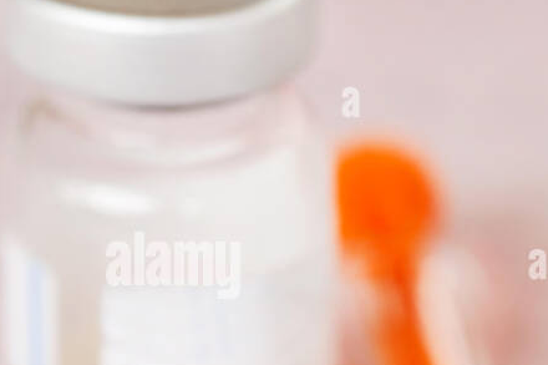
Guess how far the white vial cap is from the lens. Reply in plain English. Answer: Somewhere near 21.8 centimeters.
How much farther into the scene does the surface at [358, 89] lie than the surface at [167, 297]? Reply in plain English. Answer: It's 9.0 centimeters deeper.
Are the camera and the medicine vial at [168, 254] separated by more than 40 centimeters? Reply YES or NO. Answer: NO
